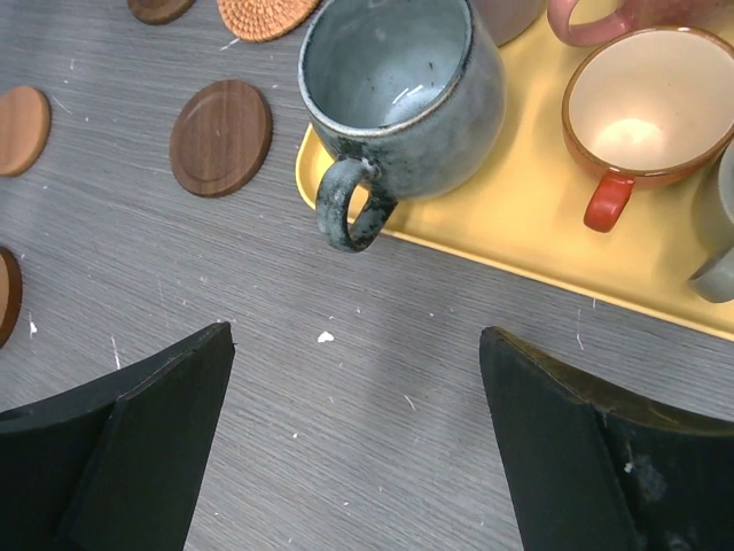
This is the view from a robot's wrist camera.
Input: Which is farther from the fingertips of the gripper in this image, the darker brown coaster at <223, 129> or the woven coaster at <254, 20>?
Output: woven coaster
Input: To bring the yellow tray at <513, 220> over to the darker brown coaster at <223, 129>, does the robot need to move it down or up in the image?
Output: up
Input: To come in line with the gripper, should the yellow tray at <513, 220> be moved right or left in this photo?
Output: left
